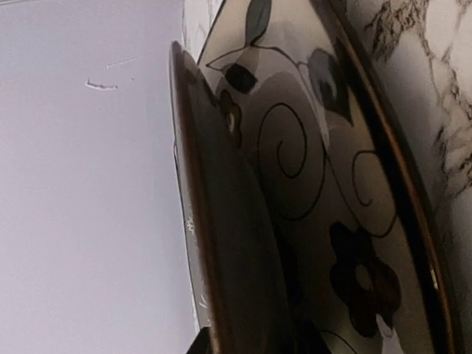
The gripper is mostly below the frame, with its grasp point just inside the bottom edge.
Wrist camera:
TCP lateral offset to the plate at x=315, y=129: Right by 2 centimetres.
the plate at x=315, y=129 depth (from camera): 10 centimetres.
